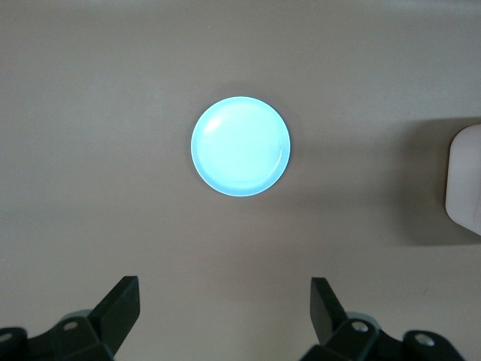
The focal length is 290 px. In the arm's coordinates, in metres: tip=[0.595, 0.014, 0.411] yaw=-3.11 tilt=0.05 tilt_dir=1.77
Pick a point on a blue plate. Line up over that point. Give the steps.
Blue plate: at (241, 142)
Spot straight below the gripper: (236, 186)
Gap right in the picture ≈ 0.013 m
Gap up in the picture ≈ 0.085 m
Picture right, in the arm's axes = (cos(yaw), sin(yaw)) = (cos(-3.11), sin(-3.11)) = (-1.000, -0.032)
Picture up, in the arm's axes = (-sin(yaw), cos(yaw)) = (0.032, -1.000)
Move = gap right × picture right + gap up × picture up = 0.013 × (-1.000, -0.032) + 0.085 × (0.032, -1.000) = (-0.010, -0.085) m
Target = tip + move = (0.595, 0.014) + (-0.010, -0.085) = (0.585, -0.071) m
Length of the move = √((-0.010)² + (-0.085)²) = 0.086 m
Already lined up (within 0.02 m)? 0.086 ≥ 0.02, so no
